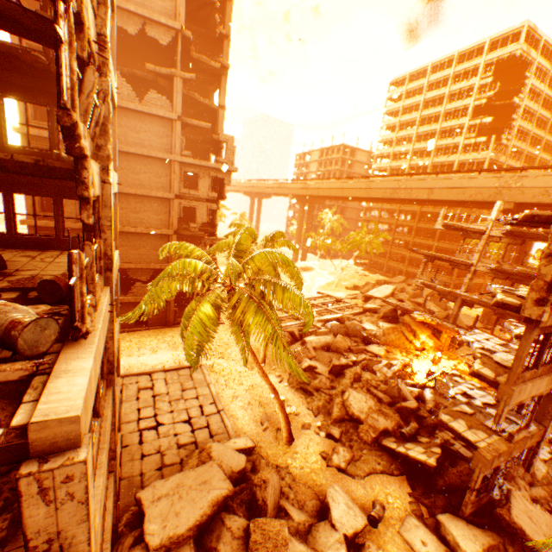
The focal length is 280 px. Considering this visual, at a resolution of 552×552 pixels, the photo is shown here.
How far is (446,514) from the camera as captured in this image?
37.7 ft

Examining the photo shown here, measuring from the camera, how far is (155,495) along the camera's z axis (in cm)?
959

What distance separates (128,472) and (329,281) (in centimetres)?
5260

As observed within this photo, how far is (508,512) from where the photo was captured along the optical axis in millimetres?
10562

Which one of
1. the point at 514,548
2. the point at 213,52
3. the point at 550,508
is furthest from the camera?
the point at 213,52

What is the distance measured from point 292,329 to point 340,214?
59264mm

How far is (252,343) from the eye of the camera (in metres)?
25.7

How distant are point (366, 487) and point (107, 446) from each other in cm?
1189

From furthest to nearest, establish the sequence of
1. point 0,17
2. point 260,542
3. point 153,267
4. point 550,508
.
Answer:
point 153,267 > point 550,508 > point 260,542 > point 0,17

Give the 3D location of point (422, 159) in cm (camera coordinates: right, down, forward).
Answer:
(2877, -2283, 5431)

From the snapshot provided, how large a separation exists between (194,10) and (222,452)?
32.4 metres

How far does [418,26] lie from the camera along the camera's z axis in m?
3.14

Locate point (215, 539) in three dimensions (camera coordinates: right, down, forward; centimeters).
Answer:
(-192, 832, 872)

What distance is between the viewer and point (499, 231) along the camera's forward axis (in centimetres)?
2392

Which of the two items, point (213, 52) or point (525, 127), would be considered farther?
point (525, 127)

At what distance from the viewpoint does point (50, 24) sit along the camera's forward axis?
513 centimetres

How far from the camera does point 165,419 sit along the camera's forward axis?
598 inches

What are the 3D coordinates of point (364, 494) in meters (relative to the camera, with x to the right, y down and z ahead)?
(3.97, 9.81, 12.38)

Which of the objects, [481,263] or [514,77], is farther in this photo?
[514,77]

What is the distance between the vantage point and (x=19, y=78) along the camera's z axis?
8828mm

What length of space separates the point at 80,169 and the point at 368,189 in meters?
48.0

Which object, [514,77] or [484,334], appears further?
[514,77]

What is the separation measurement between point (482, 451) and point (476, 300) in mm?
14983
